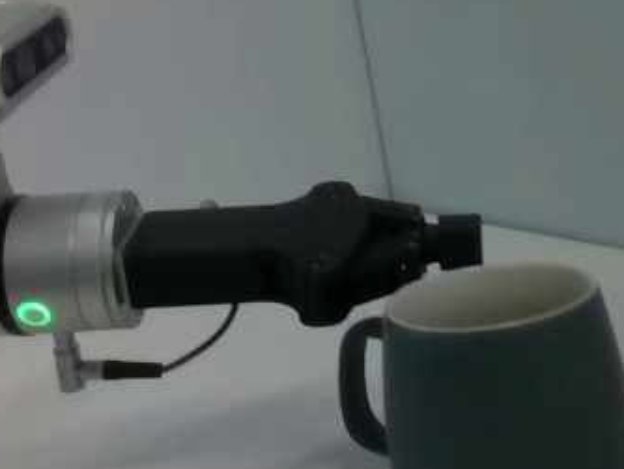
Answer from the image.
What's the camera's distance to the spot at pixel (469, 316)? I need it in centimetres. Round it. 44 centimetres.
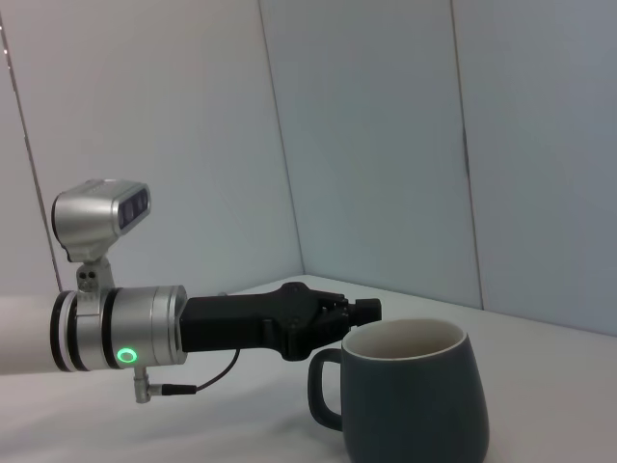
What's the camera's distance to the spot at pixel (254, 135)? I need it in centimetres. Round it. 96 centimetres.
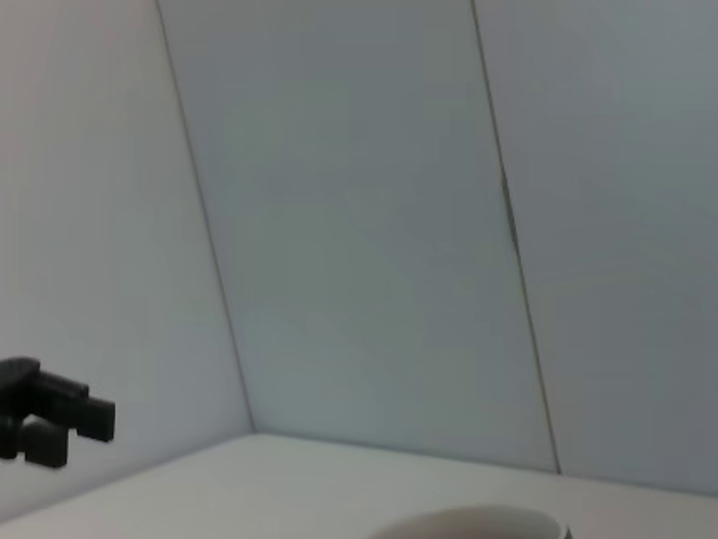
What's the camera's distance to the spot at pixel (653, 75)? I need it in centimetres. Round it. 58 centimetres.
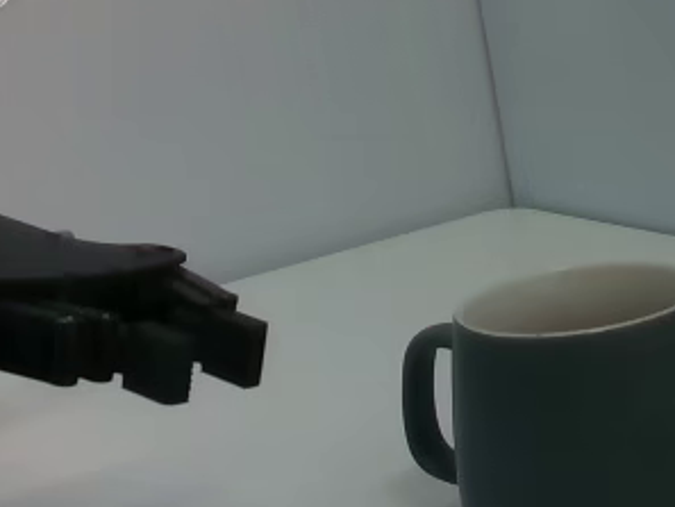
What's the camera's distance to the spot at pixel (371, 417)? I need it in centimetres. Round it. 63 centimetres.
